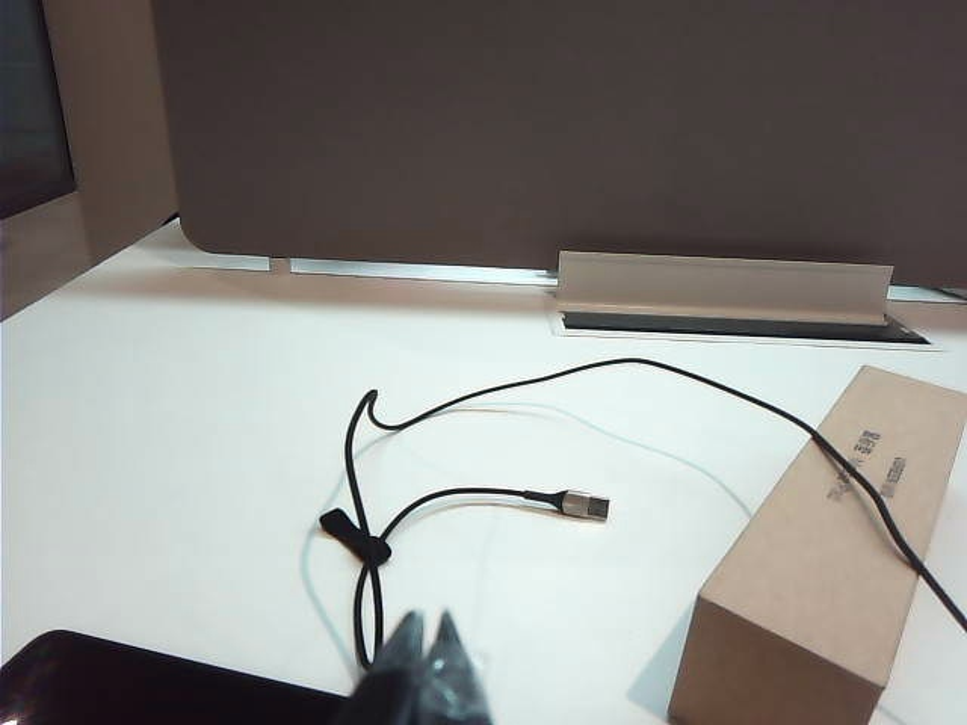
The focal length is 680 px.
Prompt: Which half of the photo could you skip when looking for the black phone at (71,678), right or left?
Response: Right.

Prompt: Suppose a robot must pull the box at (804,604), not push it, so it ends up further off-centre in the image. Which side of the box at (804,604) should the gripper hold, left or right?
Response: Right.

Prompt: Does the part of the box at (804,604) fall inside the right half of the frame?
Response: Yes.

